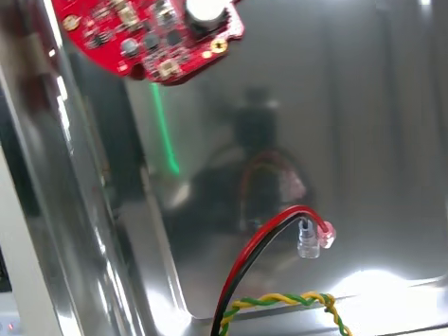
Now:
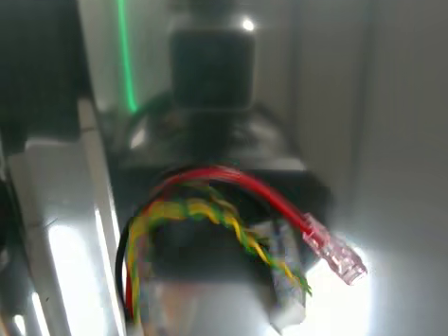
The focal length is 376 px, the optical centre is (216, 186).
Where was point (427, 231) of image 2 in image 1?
[327, 187]
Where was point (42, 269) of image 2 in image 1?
[122, 239]
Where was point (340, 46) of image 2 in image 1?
[253, 99]
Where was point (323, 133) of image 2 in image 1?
[255, 142]
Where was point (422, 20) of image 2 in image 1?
[290, 80]
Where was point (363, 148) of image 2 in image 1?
[278, 146]
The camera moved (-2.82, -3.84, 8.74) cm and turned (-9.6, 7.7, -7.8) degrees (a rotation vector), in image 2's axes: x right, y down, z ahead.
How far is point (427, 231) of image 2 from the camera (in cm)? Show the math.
In image 1: (327, 187)
Lens distortion: small
Corrected for the turn = (327, 187) rotated by (9.6, -7.7, 7.8) degrees = (278, 136)
Shift in x = 278 - 427 = -149 px
Pixels from centre = 278 - 216 = 62 px
Depth = (focal length * move right - pixels from centre * move ahead) / shift = (376 * (-2.82) - 62 * 8.74) / (-149) = (-1060.32 - 541.88) / (-149) = -1602.2 / (-149) = 10.8 cm
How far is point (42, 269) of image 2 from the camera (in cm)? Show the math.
In image 1: (122, 239)
Lens distortion: small
Corrected for the turn = (122, 239) rotated by (9.6, -7.7, 7.8) degrees = (65, 159)
Shift in y = 159 - 269 = -110 px
Pixels from centre = 159 - 186 = -27 px
Depth = (focal length * move down - pixels from centre * move ahead) / shift = (376 * (-3.84) - (-27) * 8.74) / (-110) = (-1443.84 - (-235.98)) / (-110) = -1207.86 / (-110) = 11.0 cm
